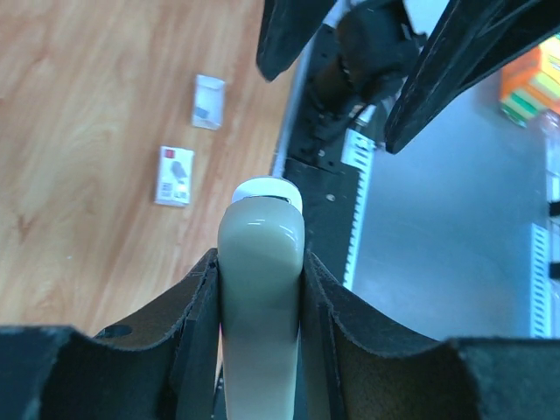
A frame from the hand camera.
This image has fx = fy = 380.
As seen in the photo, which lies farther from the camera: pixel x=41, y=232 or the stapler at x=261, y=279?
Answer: pixel x=41, y=232
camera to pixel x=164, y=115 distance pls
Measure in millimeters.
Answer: 385
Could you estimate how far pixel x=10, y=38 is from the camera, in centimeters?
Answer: 33.1
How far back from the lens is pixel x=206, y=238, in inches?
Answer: 14.9
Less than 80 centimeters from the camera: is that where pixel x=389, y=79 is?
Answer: Yes
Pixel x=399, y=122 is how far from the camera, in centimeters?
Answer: 11.6
